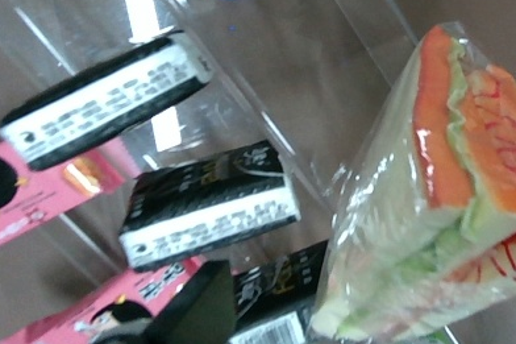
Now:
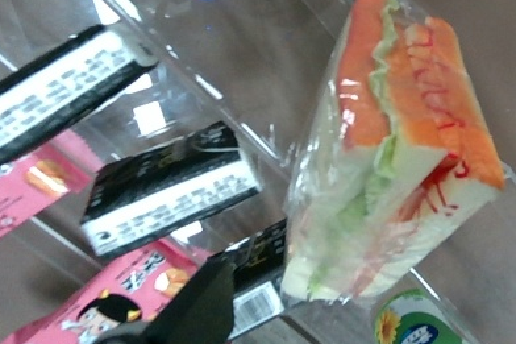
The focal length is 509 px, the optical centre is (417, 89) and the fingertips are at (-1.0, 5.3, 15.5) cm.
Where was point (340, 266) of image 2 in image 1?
[381, 312]
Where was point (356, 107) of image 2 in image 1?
[437, 161]
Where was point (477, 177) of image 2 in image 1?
out of view
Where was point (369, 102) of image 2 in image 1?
[449, 157]
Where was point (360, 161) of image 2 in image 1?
[442, 219]
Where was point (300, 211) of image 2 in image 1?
[354, 254]
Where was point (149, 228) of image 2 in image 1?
[185, 245]
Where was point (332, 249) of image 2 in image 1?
[380, 296]
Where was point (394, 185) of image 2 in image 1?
[471, 246]
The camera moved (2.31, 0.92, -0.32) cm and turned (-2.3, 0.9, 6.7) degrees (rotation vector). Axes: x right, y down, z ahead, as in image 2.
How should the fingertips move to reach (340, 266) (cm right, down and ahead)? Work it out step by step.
In image 1: (381, 312)
Lens distortion: small
Without the rotation = (381, 312) rotated by (2.3, -0.9, -6.7) degrees = (398, 291)
Parallax in x = 398 - 340 = 58 px
Pixels from centre = 398 - 417 = -19 px
Depth = (focal length · move right - pixels from centre · move ahead) / parallax = (509 · 2.31 - (-19) · (-0.32)) / 58 = (1175.79 - 6.08) / 58 = 1169.71 / 58 = 20.2 cm
Right of the camera = (x - centre x) · depth / focal length = (340 - 417) · 20.2 / 509 = -3.1 cm
Down from the camera = (y - centre y) · depth / focal length = (266 - 89) · 20.2 / 509 = 7.0 cm
Offset = (right, down, depth) - fingertips = (-3.1, 7.0, 20.2) - (-1.0, 5.3, 15.5) = (-2.1, 1.7, 4.7) cm
Is that point where the fingertips would close? no
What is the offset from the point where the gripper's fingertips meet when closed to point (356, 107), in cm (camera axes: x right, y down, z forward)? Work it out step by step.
In image 1: (437, 161)
Lens distortion: small
Without the rotation = (437, 161) rotated by (2.3, -0.9, -6.7) degrees = (436, 138)
Parallax in x = 436 - 356 = 80 px
Pixels from centre = 436 - 417 = 19 px
Depth = (focal length · move right - pixels from centre · move ahead) / parallax = (509 · 2.31 - 19 · (-0.32)) / 80 = (1175.79 - (-6.08)) / 80 = 1181.87 / 80 = 14.8 cm
Right of the camera = (x - centre x) · depth / focal length = (356 - 417) · 14.8 / 509 = -1.8 cm
Down from the camera = (y - centre y) · depth / focal length = (107 - 89) · 14.8 / 509 = 0.5 cm
Offset = (right, down, depth) - fingertips = (-1.8, 0.5, 14.8) - (-1.0, 5.3, 15.5) = (-0.8, -4.8, -0.7) cm
Is that point where the fingertips would close? no
